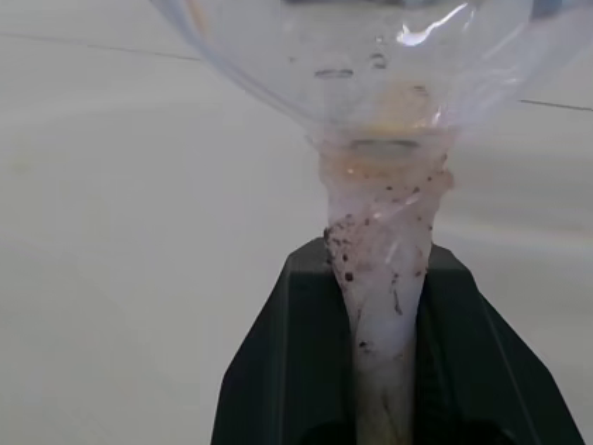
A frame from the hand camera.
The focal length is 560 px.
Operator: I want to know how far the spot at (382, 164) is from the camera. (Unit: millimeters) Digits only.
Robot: 70
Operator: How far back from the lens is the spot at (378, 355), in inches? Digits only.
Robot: 2.8
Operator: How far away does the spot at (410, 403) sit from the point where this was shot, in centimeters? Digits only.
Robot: 7.2
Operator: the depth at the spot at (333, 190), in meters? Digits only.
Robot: 0.066
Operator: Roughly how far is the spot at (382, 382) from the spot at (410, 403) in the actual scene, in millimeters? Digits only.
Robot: 5
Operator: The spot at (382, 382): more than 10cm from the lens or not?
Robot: No
